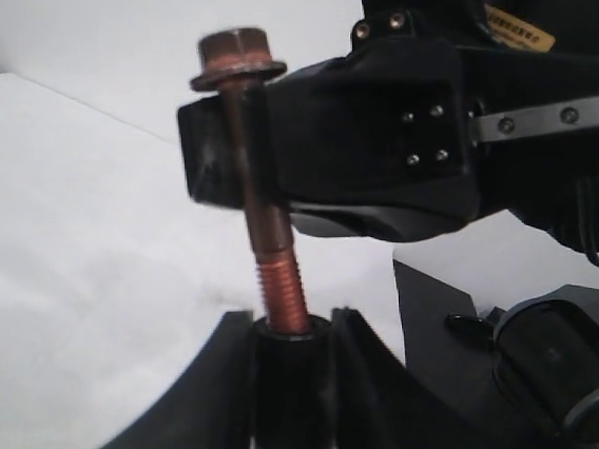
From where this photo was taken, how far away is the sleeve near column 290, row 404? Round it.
10 centimetres
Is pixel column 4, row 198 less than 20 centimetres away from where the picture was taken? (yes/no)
No
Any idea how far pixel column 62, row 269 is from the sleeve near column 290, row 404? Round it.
39 centimetres
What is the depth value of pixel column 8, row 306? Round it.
38 centimetres
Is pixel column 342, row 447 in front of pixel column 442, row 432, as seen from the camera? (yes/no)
No
